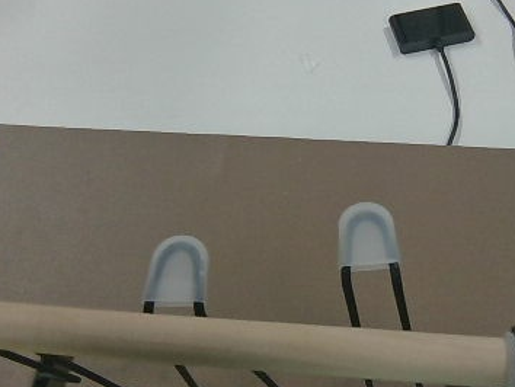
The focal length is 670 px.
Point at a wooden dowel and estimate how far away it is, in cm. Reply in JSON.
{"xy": [229, 341], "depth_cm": 19.1}
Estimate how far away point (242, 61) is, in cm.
65.1
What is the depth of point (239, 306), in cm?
39.1
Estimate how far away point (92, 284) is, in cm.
40.4
